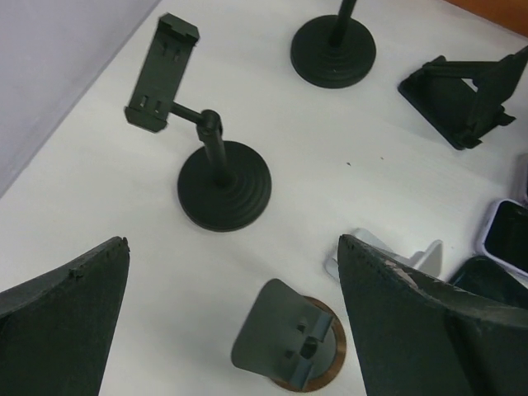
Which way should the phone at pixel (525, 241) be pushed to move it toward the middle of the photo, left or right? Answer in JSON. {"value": "left"}
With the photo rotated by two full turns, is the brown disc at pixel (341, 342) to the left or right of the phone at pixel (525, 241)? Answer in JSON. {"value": "left"}
